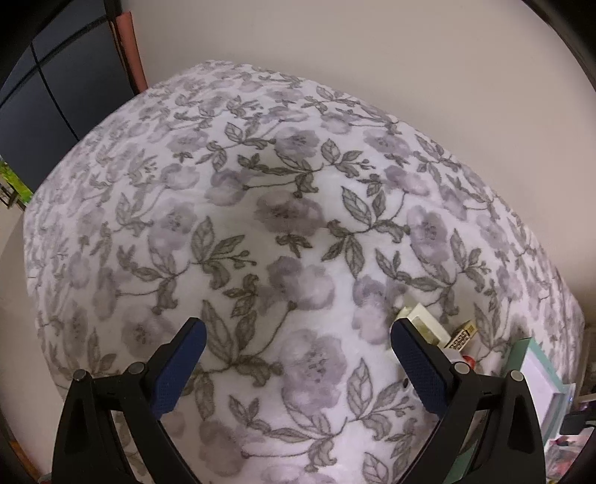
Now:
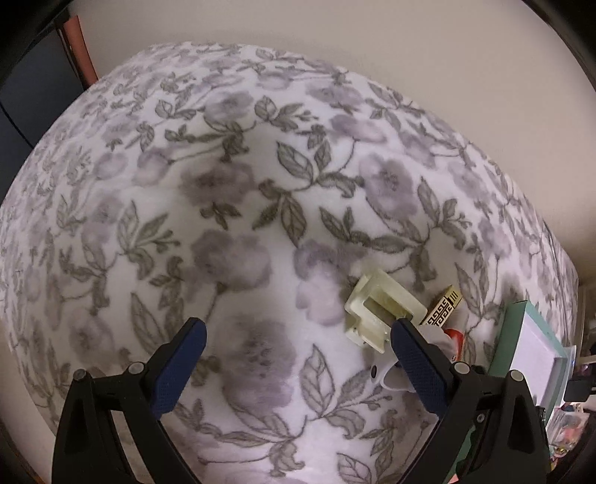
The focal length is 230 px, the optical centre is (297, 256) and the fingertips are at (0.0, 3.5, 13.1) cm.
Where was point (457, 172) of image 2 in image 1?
[484, 225]
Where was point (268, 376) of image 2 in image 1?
[322, 381]
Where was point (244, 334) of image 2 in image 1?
[307, 345]
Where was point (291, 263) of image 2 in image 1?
[350, 292]
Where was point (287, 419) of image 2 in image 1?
[331, 419]
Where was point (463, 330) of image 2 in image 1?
[475, 357]
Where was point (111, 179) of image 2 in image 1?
[183, 191]
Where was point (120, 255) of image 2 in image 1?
[193, 264]
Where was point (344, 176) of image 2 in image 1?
[395, 224]
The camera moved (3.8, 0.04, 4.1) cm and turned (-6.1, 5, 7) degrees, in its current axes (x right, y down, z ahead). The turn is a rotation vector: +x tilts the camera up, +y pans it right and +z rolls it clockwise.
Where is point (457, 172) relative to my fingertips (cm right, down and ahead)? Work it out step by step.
Same point in image 1: (484, 225)
Lens distortion: too large to triangulate
Depth by eye ≈ 21.7 cm
Right of the camera ≈ 19.7 cm
Down from the camera ≈ -10.2 cm
From the fingertips = (right, down, depth) - fingertips = (19.7, -10.2, 21.7) - (0.0, 3.5, 13.1) = (19.7, -13.7, 8.6) cm
If I closed now, would that point be between the fingertips? no
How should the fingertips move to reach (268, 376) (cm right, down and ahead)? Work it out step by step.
Same point in image 1: (322, 381)
Lens distortion: too large to triangulate
Depth by eye ≈ 14.6 cm
Right of the camera ≈ -2.0 cm
Down from the camera ≈ 8.6 cm
From the fingertips = (right, down, depth) - fingertips = (-2.0, 8.6, 14.6) - (0.0, 3.5, 13.1) = (-2.0, 5.1, 1.5) cm
If I closed now, would that point be between the fingertips? no
